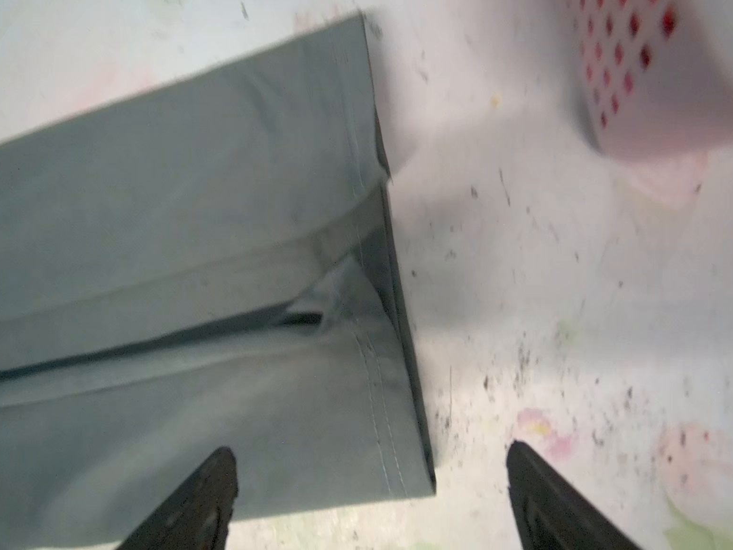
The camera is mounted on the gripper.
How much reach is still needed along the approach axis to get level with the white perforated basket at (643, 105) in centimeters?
About 6.0 centimeters.
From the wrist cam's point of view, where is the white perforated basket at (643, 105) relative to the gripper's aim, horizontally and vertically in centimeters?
9.6 centimeters to the right; 8.8 centimeters up.
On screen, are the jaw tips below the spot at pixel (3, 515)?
No.
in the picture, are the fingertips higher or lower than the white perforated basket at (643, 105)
Lower.
